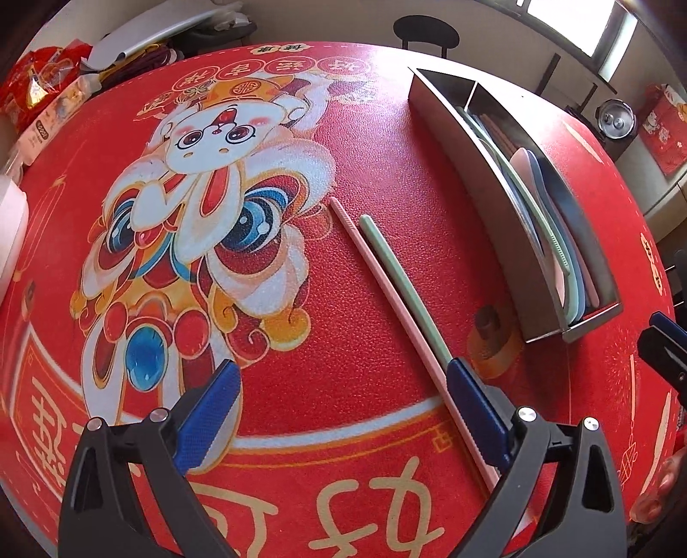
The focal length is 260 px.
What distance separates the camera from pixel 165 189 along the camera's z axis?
16.6cm

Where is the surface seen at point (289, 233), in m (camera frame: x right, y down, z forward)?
(-0.032, -0.031, 0.156)

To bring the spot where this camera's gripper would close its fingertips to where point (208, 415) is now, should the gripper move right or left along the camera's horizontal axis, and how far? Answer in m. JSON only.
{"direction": "left", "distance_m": 0.049}

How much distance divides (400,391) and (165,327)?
0.14 m

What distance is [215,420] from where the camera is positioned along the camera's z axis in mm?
85

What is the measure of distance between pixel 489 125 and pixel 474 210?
13.9 cm

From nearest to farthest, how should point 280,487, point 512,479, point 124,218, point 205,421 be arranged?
point 512,479, point 205,421, point 280,487, point 124,218

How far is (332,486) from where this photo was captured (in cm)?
10.4

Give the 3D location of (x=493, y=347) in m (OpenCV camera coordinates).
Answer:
(0.091, 0.037, 0.136)

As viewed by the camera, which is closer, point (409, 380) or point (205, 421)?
point (205, 421)

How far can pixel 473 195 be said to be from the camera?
0.568 ft

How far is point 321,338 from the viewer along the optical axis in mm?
134

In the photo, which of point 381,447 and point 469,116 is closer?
point 381,447

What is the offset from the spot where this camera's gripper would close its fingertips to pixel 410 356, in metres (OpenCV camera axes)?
(0.036, 0.002, 0.002)

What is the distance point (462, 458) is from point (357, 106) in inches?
11.67

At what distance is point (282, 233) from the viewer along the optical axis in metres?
0.16

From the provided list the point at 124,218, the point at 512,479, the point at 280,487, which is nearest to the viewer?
the point at 512,479

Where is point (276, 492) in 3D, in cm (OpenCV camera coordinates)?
(-3.3, 10.4, 10.1)

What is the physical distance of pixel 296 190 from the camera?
6.66 inches

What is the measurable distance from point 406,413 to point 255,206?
0.502 feet

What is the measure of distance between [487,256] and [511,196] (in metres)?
0.05

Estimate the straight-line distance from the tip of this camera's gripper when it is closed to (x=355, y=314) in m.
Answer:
0.02

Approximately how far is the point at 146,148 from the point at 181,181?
95 millimetres

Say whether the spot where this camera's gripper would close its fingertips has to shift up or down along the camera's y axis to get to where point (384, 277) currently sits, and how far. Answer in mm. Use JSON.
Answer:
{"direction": "up", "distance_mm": 39}

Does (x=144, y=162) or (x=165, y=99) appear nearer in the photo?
(x=144, y=162)

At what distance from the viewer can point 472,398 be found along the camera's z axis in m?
0.08

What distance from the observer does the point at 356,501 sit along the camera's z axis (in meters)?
0.10
